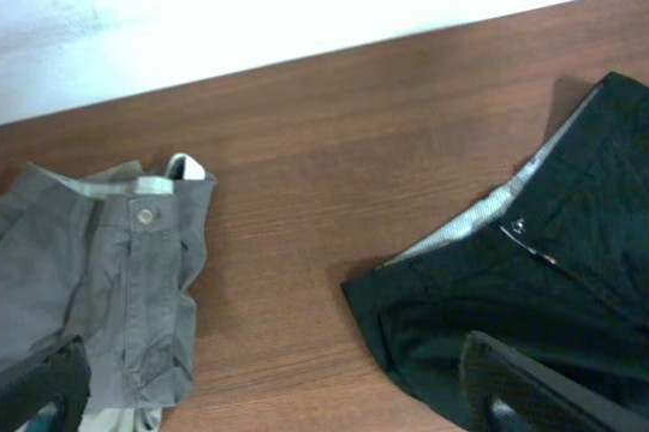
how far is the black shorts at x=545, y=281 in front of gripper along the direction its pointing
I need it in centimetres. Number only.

27.5

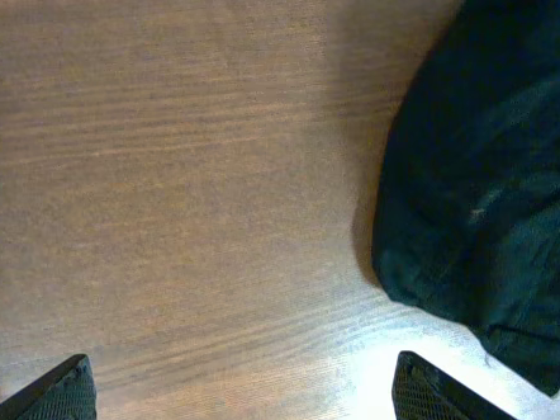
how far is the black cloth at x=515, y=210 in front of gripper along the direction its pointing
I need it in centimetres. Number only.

19.7

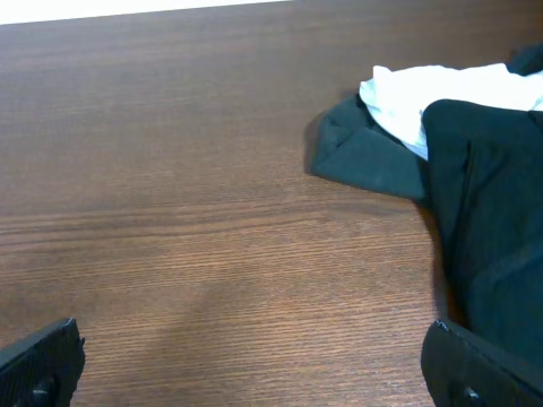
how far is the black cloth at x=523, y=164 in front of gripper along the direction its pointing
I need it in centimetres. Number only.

18.9

